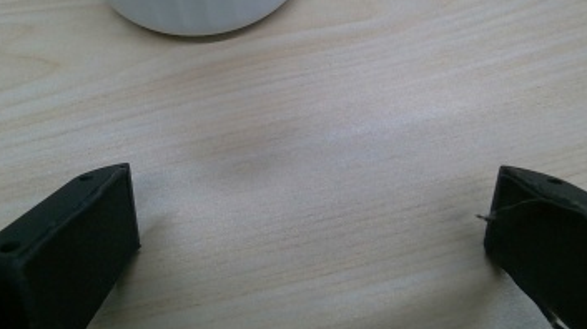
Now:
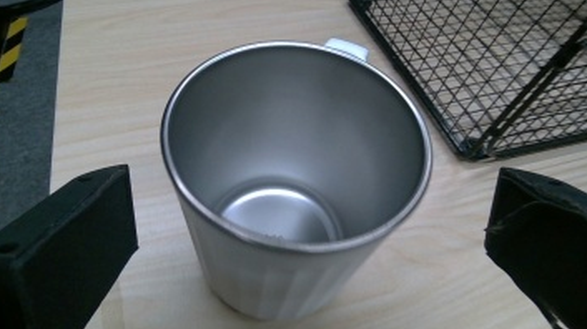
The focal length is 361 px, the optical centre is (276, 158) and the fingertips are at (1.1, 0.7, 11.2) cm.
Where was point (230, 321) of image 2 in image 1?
[135, 45]
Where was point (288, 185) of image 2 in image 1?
out of view
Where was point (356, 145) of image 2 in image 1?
out of view
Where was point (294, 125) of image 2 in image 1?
out of view
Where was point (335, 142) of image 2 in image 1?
out of view
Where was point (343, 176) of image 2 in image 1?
out of view
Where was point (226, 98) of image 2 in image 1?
out of view
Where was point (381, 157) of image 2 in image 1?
out of view
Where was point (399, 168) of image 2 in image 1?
out of view
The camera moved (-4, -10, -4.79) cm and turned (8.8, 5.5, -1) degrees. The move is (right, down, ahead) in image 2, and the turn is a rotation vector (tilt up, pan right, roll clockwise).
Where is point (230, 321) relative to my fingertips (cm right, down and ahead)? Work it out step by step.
In image 1: (135, 45)
Lens distortion: small
With the camera's turn undone = (135, 45) rotated by (-8.8, -5.5, 1) degrees = (101, 97)
Parallax in y = 97 - 321 = -224 px
Pixels from centre = 97 - 158 = -61 px
Depth = (focal length * move down - pixels from centre * move ahead) / parallax = (361 * (-10) - (-61) * (-4.79)) / (-224) = (-3610 - 292.19) / (-224) = -3902.19 / (-224) = 17.4 cm
Right of the camera = (x - centre x) * depth / focal length = (230 - 276) * 17.4 / 361 = -2.2 cm
Down from the camera = (y - centre y) * depth / focal length = (321 - 158) * 17.4 / 361 = 7.9 cm
From the fingertips = (right, down, depth) - fingertips = (-2.2, 7.9, 17.4) - (1.1, 0.7, 11.2) = (-3.3, 7.2, 6.2) cm
Would closing now pinch that exact spot? no
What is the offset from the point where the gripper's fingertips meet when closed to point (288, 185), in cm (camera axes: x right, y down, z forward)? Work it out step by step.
In image 1: out of view, so can't triangulate
Depth by eye ≈ 19.3 cm
Right of the camera = (x - centre x) * depth / focal length = (288 - 276) * 19.3 / 361 = 0.6 cm
Down from the camera = (y - centre y) * depth / focal length = (185 - 158) * 19.3 / 361 = 1.4 cm
From the fingertips = (right, down, depth) - fingertips = (0.6, 1.4, 19.3) - (1.1, 0.7, 11.2) = (-0.5, 0.7, 8.1) cm
Would closing now pinch that exact spot? no
